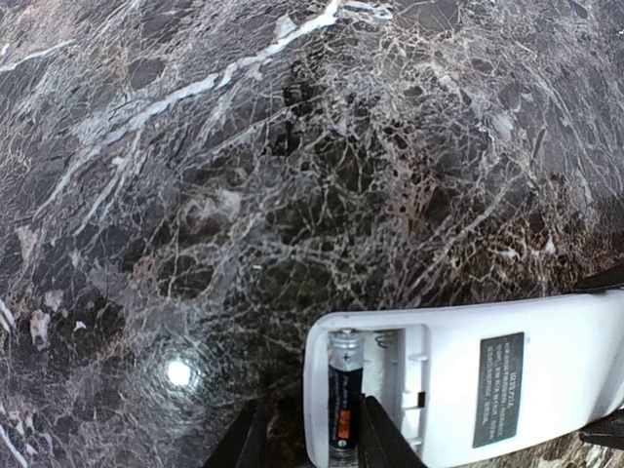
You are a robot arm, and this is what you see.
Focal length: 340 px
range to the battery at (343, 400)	84 millimetres
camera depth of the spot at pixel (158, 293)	104 millimetres
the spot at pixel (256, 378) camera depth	101 millimetres
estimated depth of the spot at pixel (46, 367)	100 millimetres
